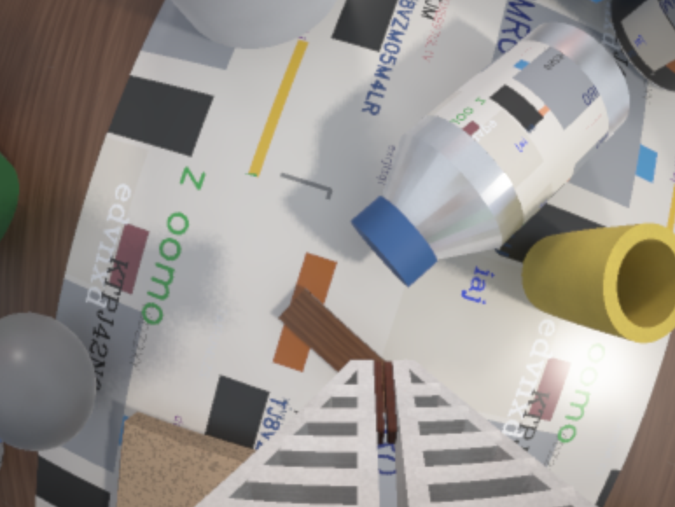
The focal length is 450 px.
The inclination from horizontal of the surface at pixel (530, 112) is 7°.
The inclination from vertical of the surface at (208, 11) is 4°.
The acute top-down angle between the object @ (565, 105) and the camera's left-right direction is 41°.
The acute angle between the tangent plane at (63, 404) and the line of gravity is 25°.
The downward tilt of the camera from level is 89°.
